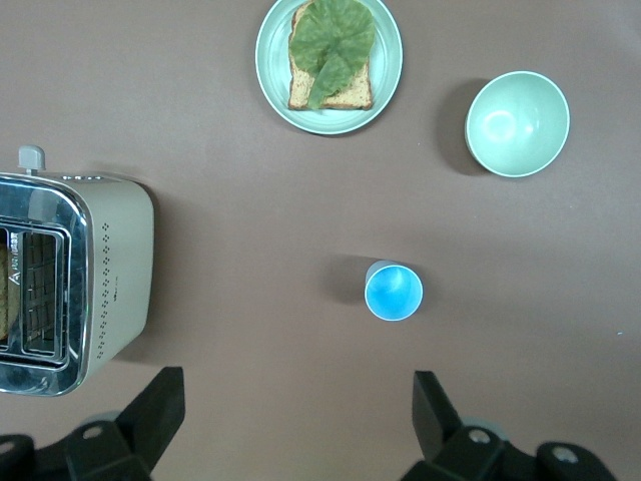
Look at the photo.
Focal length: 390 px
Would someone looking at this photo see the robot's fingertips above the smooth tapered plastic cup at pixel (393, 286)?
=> No.
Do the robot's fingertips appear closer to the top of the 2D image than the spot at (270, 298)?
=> No.
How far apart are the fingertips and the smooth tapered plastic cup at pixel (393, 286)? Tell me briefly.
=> Looks like 43.3 cm.
